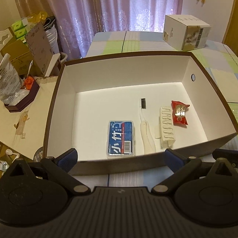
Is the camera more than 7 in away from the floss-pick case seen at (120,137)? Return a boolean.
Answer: true
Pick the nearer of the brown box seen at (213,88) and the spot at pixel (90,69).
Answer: the brown box seen at (213,88)
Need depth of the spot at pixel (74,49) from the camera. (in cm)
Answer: around 151.7 cm
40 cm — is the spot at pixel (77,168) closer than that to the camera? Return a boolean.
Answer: true
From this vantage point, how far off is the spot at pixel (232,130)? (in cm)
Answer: around 19.7 cm
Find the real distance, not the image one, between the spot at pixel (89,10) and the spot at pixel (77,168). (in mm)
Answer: around 1503 mm
